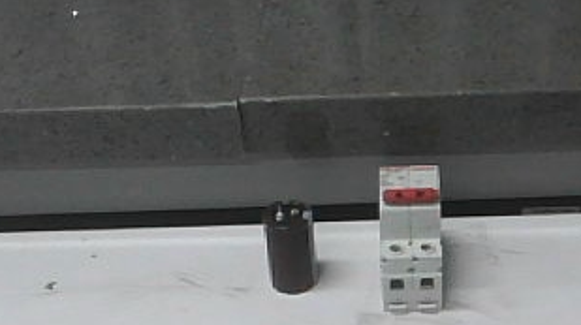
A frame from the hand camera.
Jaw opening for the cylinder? 2.7 centimetres.
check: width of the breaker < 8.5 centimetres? Yep.
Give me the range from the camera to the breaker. 52.0 centimetres.
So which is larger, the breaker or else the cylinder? The breaker.
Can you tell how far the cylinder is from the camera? 54.1 centimetres.
